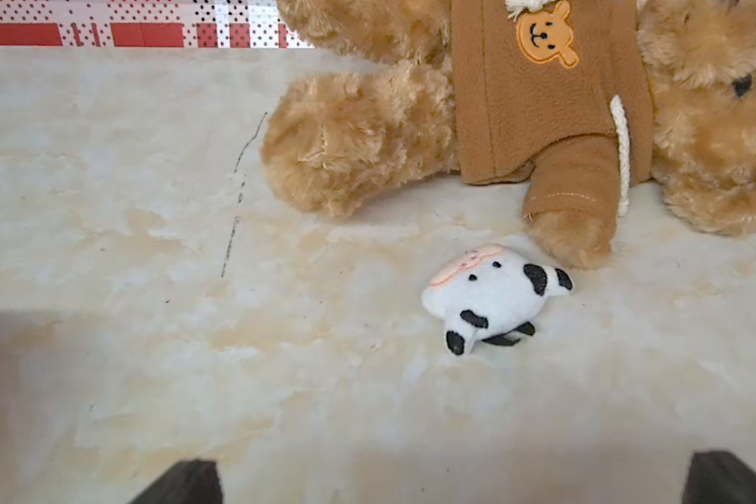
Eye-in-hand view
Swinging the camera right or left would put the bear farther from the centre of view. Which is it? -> left
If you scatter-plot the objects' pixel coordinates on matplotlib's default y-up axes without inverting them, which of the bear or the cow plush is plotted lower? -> the bear
